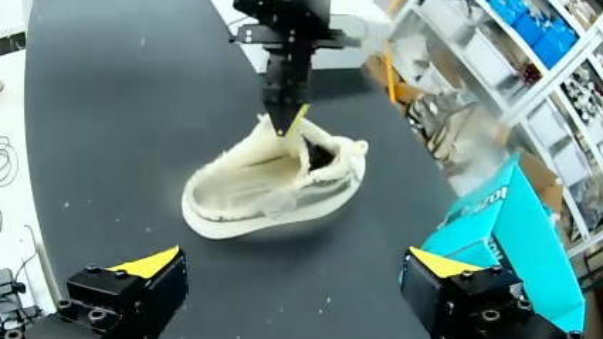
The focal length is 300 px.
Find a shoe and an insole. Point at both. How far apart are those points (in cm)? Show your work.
Shoe: pixel (273, 180), depth ≈ 32.7 cm
Insole: pixel (237, 187), depth ≈ 32.8 cm
Gap across the image ≈ 4.1 cm
Depth gap = 32.8 − 32.7 = 0.1 cm
Distance = √(gap across the image² + depth gap²) = √(4.1² + 0.1²) = 4.1 cm
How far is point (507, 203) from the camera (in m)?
0.488
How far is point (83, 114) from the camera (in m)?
0.318
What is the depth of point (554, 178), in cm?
132.8
